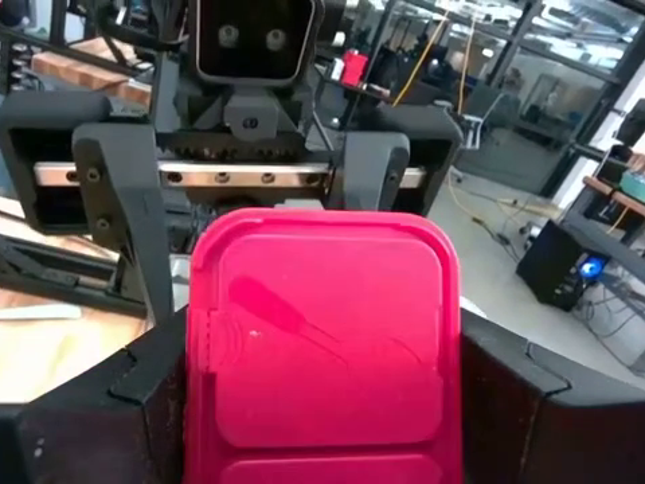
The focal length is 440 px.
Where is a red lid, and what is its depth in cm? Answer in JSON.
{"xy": [325, 397], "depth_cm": 7.2}
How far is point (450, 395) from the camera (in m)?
0.075
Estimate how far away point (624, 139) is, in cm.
341.1
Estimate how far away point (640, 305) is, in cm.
289.0
